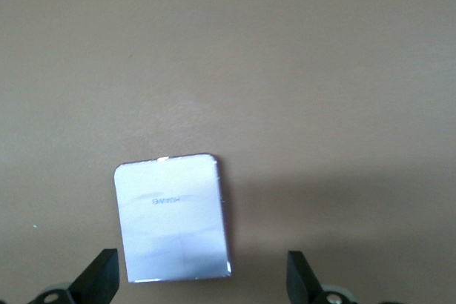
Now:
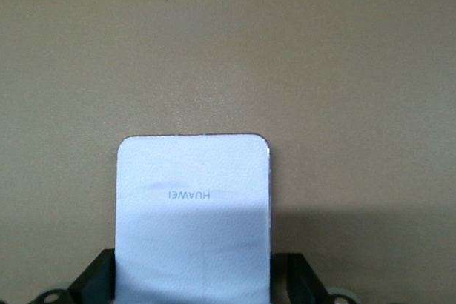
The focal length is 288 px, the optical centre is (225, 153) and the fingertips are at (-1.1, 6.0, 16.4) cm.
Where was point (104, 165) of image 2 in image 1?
[107, 185]
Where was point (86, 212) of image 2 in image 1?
[100, 219]
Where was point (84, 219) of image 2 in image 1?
[100, 224]
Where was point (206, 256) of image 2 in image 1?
[182, 239]
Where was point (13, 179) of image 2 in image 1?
[46, 204]
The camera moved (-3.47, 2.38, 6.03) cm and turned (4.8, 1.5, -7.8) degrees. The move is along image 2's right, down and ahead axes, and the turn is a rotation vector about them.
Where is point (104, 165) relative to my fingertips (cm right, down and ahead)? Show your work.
Same point in image 1: (107, 185)
Lens distortion: small
Without the rotation = (107, 185) rotated by (-4.8, -1.5, 7.8) degrees = (92, 193)
Shift in y = 193 - 165 = 28 px
Pixels from centre = 193 - 153 = 40 px
Depth = (focal length × move down - pixels from centre × move ahead) / shift = (288 × 2.38 - 40 × 6.03) / 28 = (685.44 - 241.2) / 28 = 444.24 / 28 = 15.9 cm
Right of the camera = (x - centre x) × depth / focal length = (104 - 225) × 15.9 / 288 = -6.7 cm
Down from the camera = (y - centre y) × depth / focal length = (165 - 153) × 15.9 / 288 = 0.7 cm
From the fingertips = (right, down, depth) - fingertips = (-6.7, 0.7, 15.9) - (-1.1, 6.0, 16.4) = (-5.6, -5.3, -0.5) cm
Is that point where the fingertips would close? no
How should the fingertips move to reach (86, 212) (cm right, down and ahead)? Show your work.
Same point in image 1: (100, 219)
Lens distortion: small
Without the rotation = (100, 219) rotated by (-4.8, -1.5, 7.8) degrees = (78, 227)
Shift in y = 227 - 212 = 15 px
Pixels from centre = 227 - 153 = 74 px
Depth = (focal length × move down - pixels from centre × move ahead) / shift = (288 × 2.38 - 74 × 6.03) / 15 = (685.44 - 446.22) / 15 = 239.22 / 15 = 15.9 cm
Right of the camera = (x - centre x) × depth / focal length = (86 - 225) × 15.9 / 288 = -7.7 cm
Down from the camera = (y - centre y) × depth / focal length = (212 - 153) × 15.9 / 288 = 3.3 cm
From the fingertips = (right, down, depth) - fingertips = (-7.7, 3.3, 15.9) - (-1.1, 6.0, 16.4) = (-6.6, -2.7, -0.5) cm
Is that point where the fingertips would close? no
